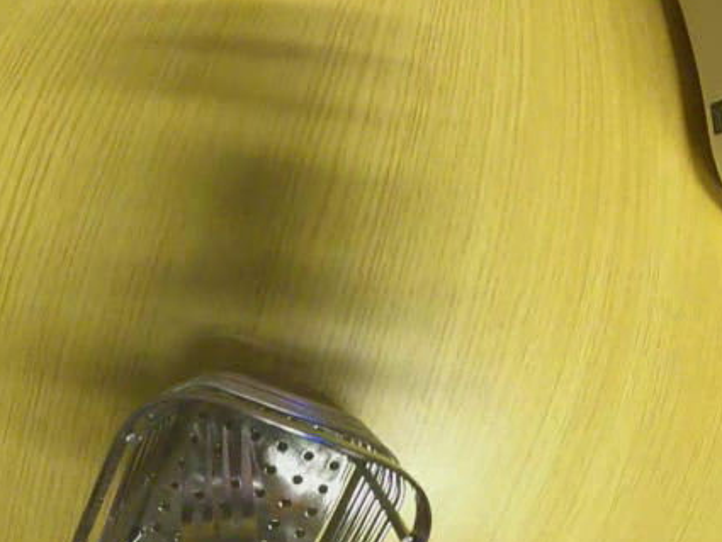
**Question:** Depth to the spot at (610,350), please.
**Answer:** 229 mm.

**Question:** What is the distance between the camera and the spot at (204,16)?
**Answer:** 245 mm.

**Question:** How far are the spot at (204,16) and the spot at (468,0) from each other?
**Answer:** 134 mm.

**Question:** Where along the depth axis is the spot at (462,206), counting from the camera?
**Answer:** 234 mm.

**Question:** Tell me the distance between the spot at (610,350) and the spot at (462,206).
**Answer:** 95 mm.

